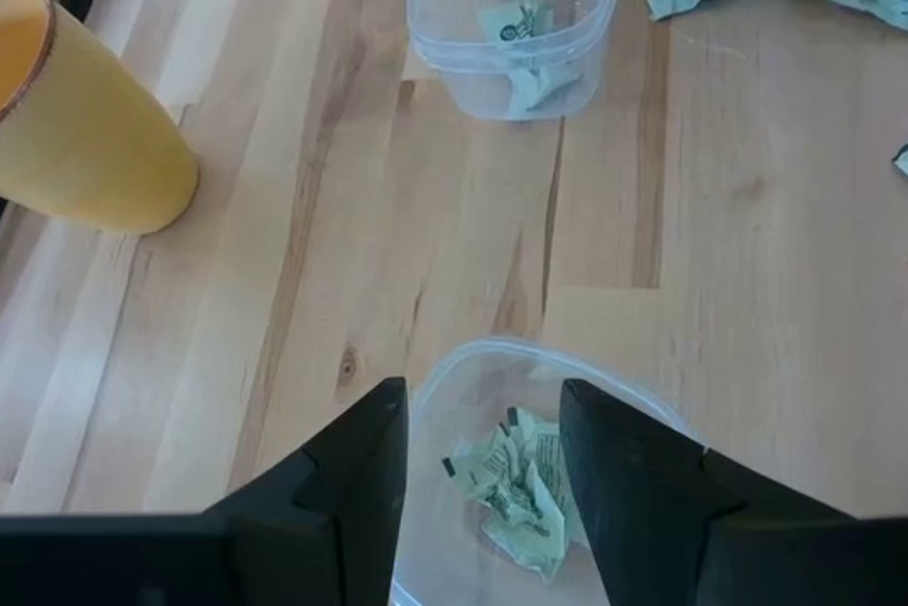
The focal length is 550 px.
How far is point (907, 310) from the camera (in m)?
0.185
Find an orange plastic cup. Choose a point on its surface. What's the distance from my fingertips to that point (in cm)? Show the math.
Where the fingertips would meet: at (486, 402), depth ≈ 11.0 cm
Orange plastic cup: at (27, 114), depth ≈ 21.3 cm
Ahead = object depth - fingertip depth = 21.3 - 11.0 = 10.3 cm
Right of the fingertips ≈ -17.1 cm
Down from the fingertips ≈ -9.5 cm
Total distance = √(ahead² + right² + down²) = √(10.3² + (-17.1)² + (-9.5)²) = 22.1 cm
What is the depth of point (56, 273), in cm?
32.1
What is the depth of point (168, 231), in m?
0.304
